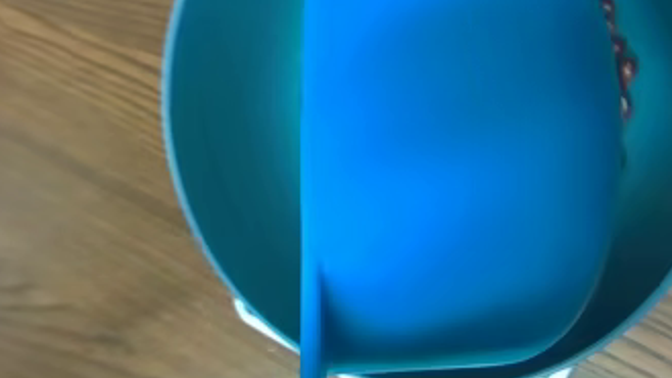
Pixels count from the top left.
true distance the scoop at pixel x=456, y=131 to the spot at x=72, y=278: 14.0 inches
